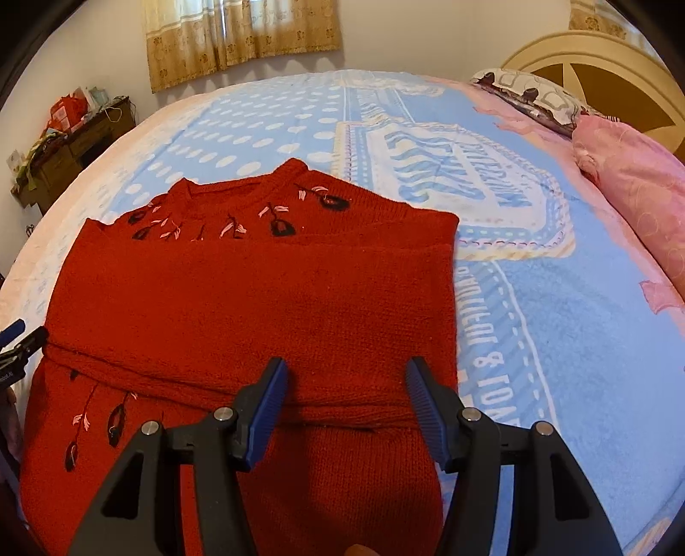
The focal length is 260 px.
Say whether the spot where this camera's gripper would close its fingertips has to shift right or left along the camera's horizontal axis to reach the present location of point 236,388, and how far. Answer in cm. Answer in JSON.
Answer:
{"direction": "left", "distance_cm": 5.2}

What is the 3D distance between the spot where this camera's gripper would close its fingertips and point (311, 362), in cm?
2.1

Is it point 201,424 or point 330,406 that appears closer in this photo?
point 201,424

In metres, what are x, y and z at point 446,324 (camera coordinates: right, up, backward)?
(0.051, -0.015, -0.125)

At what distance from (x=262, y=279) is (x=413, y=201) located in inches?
6.19

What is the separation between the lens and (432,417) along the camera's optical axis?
77 mm

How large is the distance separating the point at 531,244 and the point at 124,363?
32.5 cm

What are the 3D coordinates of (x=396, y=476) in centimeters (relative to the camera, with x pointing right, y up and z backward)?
(2.1, -7.4, -8.7)

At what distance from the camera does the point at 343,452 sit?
97 mm

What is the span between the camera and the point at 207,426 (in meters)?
0.065

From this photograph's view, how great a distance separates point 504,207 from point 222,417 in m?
0.286

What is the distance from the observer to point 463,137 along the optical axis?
332 mm

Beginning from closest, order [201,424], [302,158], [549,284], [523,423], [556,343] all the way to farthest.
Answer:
[201,424] < [523,423] < [556,343] < [549,284] < [302,158]

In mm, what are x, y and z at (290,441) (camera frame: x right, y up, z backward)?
(-24, -64, -102)

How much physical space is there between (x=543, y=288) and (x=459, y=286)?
0.243ft

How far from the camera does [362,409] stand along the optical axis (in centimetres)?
10.4

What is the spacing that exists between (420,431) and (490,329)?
3.16 inches

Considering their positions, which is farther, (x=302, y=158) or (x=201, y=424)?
(x=302, y=158)

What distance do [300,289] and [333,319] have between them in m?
0.026

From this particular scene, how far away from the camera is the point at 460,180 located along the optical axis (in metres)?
0.252

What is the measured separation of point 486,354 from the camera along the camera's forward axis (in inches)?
5.12

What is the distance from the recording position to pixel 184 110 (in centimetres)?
58.8

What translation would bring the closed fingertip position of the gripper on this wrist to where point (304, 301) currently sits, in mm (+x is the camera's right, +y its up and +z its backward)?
(-22, 33, -6)

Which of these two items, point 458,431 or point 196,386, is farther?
point 196,386

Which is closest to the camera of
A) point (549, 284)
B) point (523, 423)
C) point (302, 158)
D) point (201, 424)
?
point (201, 424)

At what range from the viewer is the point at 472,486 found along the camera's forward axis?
0.146ft

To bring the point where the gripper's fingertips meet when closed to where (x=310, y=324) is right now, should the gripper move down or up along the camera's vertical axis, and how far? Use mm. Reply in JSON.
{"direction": "up", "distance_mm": 22}
